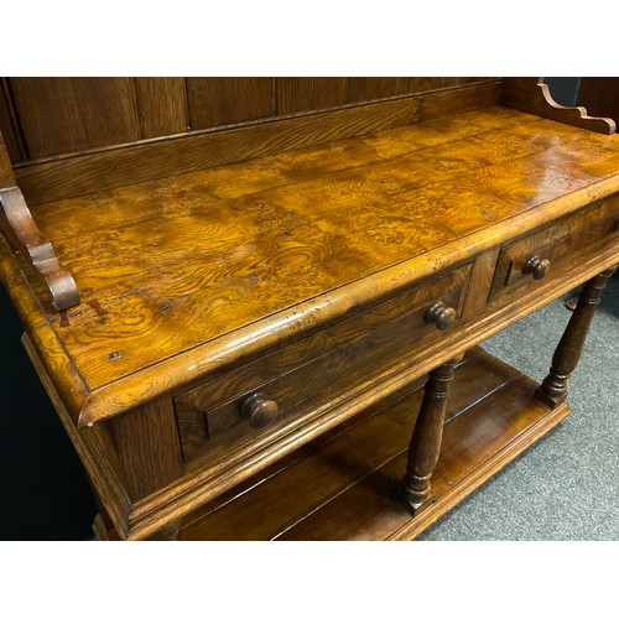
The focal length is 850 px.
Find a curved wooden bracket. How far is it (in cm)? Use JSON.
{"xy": [549, 107], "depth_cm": 186.2}
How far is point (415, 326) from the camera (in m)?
1.443
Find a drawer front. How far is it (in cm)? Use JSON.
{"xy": [316, 367], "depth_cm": 132.9}
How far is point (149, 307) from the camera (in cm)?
123.2
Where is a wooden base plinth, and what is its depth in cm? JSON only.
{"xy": [376, 464], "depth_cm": 193.8}
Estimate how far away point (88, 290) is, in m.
1.254
